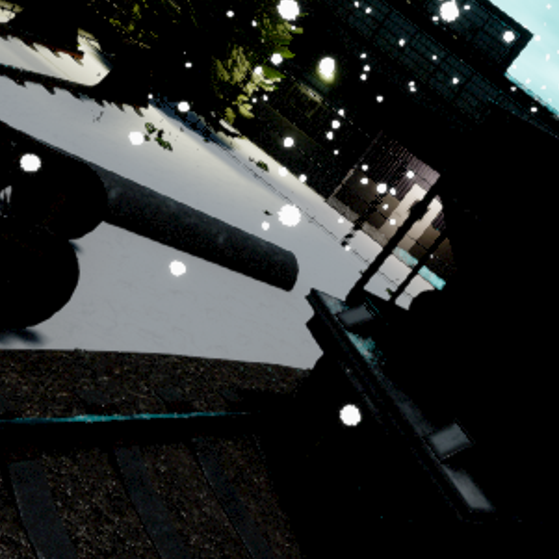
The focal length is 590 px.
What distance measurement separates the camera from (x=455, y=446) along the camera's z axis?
5.13 metres

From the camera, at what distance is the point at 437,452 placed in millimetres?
5108

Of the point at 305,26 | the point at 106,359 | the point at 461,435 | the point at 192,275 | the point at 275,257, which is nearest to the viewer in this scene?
the point at 461,435

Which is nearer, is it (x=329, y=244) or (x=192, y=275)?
(x=192, y=275)

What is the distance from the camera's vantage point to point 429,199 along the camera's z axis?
6.53 meters

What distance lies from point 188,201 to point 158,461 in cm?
730

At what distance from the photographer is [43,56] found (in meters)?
13.7

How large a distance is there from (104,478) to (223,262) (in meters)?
5.61

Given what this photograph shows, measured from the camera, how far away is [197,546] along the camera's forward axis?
200 inches

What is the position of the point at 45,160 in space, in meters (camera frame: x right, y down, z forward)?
(-2.67, -1.43, 7.22)

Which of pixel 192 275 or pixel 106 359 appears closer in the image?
pixel 106 359

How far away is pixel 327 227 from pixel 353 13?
8762 millimetres

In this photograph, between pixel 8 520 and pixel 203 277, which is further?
pixel 203 277

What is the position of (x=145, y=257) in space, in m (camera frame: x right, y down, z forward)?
(-1.85, -0.38, 8.88)

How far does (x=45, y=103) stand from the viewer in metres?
11.4

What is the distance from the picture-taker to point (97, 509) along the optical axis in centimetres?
479

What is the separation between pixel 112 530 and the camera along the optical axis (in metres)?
4.73

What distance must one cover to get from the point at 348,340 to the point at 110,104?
9.21 metres

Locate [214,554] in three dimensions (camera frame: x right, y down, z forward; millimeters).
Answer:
(-449, 2060, 5114)

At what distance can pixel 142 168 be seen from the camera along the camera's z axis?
12006mm

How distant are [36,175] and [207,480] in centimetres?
404

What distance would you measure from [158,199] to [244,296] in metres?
2.04

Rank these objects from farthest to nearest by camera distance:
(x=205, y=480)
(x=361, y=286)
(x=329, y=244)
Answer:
(x=329, y=244) → (x=361, y=286) → (x=205, y=480)
